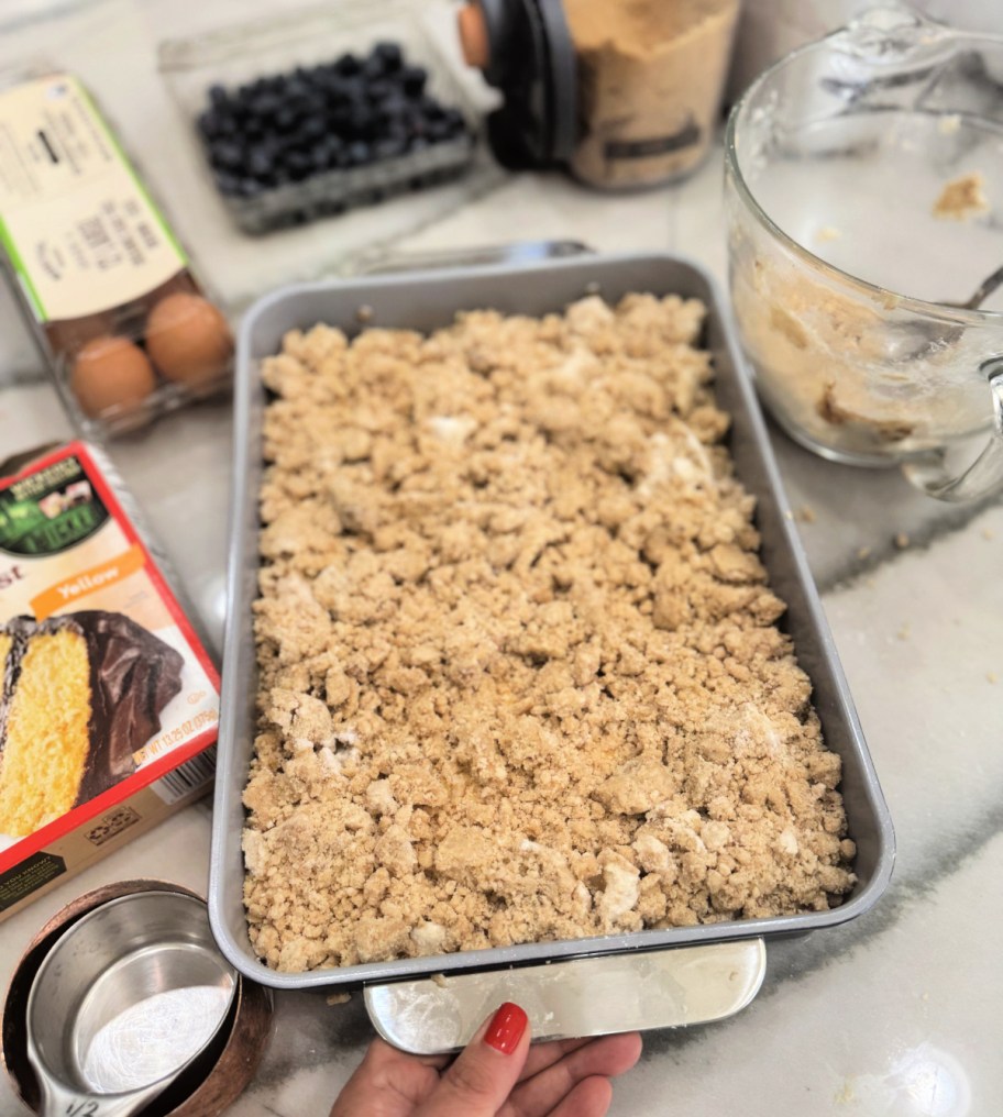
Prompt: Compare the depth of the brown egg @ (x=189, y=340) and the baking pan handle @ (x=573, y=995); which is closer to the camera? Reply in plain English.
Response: Depth-wise, of the brown egg @ (x=189, y=340) and the baking pan handle @ (x=573, y=995), the nearer is the baking pan handle.

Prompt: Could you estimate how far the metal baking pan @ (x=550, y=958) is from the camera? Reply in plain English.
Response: Measured from the camera, the metal baking pan @ (x=550, y=958) is 464 mm away.

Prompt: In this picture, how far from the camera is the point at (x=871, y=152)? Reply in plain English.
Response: The depth of the point at (x=871, y=152) is 678 mm.

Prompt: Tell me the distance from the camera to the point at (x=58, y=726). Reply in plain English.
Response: From where the picture was taken, the point at (x=58, y=726) is about 534 mm away.

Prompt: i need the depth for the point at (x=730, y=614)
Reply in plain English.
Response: The point at (x=730, y=614) sits 551 mm from the camera.

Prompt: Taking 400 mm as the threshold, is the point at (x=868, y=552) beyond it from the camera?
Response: Yes

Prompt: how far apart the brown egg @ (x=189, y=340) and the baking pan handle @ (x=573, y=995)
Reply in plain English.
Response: distance from the brown egg @ (x=189, y=340) to the baking pan handle @ (x=573, y=995) is roughly 379 mm

